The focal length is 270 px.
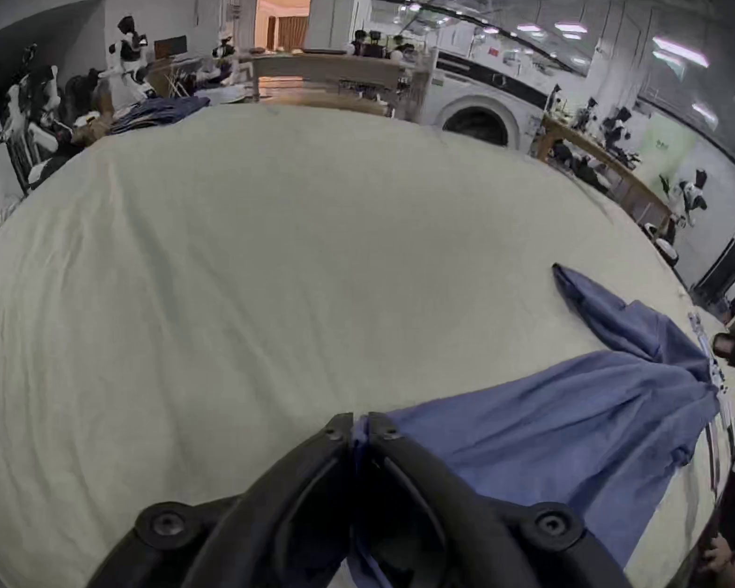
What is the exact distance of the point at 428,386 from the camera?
0.174 meters

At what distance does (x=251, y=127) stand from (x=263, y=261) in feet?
1.421

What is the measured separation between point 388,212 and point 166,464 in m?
0.312

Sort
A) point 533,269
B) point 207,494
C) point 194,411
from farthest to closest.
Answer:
1. point 533,269
2. point 194,411
3. point 207,494

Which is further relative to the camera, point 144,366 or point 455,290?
point 455,290

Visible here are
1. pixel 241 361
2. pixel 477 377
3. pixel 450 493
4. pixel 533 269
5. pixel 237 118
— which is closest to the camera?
pixel 450 493

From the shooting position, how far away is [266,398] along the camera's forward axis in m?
0.148

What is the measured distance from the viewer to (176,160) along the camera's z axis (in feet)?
1.075

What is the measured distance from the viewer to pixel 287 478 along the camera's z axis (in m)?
0.068

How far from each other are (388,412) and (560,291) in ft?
0.877

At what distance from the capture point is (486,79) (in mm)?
842

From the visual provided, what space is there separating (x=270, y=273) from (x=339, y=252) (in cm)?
6.6

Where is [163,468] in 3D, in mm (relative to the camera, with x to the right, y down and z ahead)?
(-119, 103, 103)

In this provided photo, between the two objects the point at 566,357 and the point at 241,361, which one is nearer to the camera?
the point at 241,361

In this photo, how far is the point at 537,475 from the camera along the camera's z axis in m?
0.122

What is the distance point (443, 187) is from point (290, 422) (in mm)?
380

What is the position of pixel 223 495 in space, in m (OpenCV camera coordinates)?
(-0.079, 0.112, 0.106)

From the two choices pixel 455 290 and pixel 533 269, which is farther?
pixel 533 269

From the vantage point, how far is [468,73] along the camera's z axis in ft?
2.750

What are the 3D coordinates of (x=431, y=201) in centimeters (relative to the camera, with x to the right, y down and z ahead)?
(8.7, -12.5, 34.3)

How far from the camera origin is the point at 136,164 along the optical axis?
31.4 cm

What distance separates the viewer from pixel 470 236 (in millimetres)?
304

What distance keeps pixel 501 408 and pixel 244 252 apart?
0.239m
